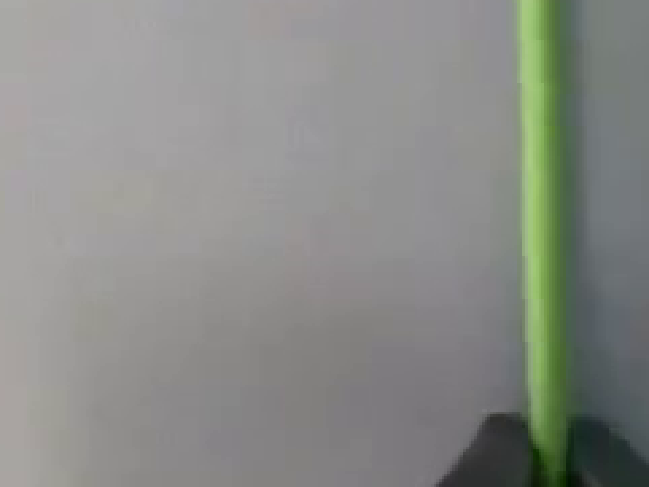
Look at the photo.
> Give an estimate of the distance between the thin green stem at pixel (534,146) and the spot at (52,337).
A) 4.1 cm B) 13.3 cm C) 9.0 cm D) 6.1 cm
D
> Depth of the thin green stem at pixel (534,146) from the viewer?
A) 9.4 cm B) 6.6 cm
A
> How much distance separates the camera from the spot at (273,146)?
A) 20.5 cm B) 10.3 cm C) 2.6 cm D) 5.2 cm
B
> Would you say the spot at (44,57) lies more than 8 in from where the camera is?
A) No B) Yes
A
